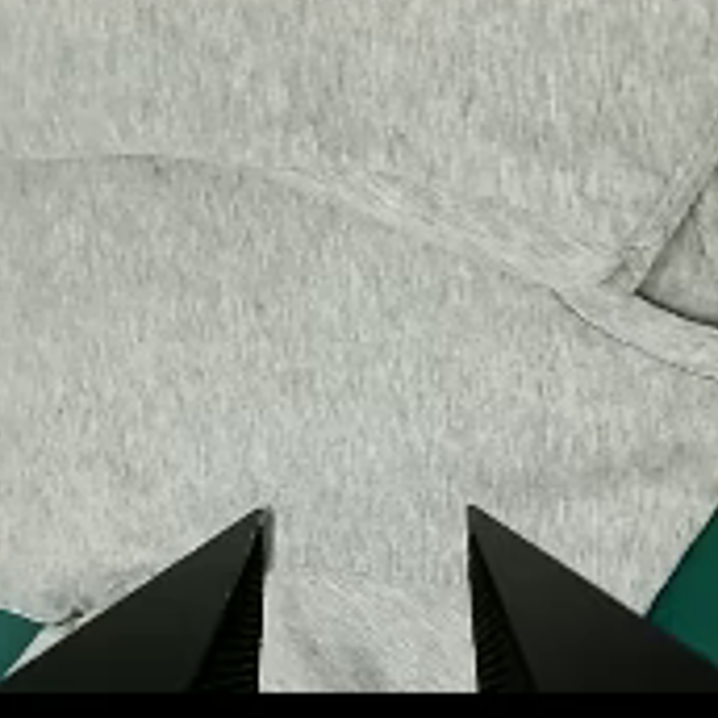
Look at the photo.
What's the straight distance from the surface at (x=427, y=348) over to the surface at (x=490, y=653)? [centimeters] Leave out the unit.
Answer:
18
From the viewpoint of this shot, is the surface at (x=515, y=323) under 50 cm away? Reply YES or NO.
Answer:
YES
What's the camera's distance to the surface at (x=528, y=565)? [centimeters] Leave out the unit.
Answer:
14
Determine whether the surface at (x=352, y=315) is positioned at a distance of less than 10 cm from the camera. Reply YES or NO.
Answer:
NO
